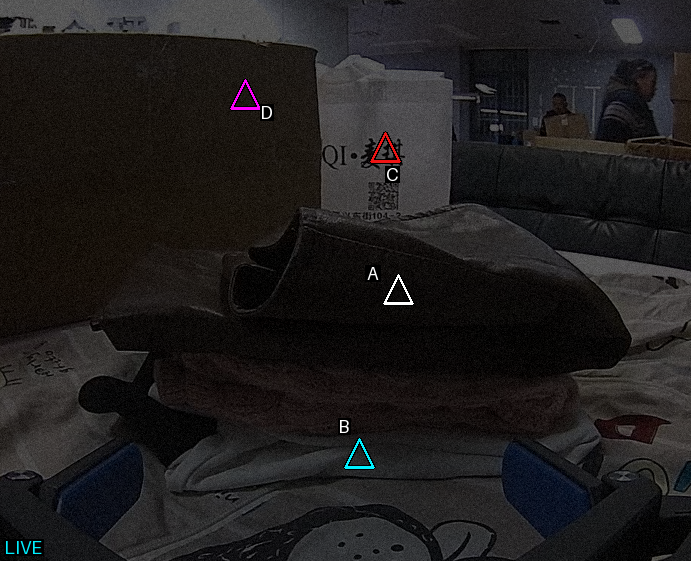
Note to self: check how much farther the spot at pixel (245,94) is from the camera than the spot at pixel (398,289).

14.2 inches behind.

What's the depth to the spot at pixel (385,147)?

It's roughly 29.3 inches from the lens.

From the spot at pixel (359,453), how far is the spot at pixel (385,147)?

That's roughly 22.1 inches.

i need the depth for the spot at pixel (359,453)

9.8 inches from the camera.

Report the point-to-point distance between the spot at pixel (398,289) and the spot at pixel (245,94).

~17.1 inches

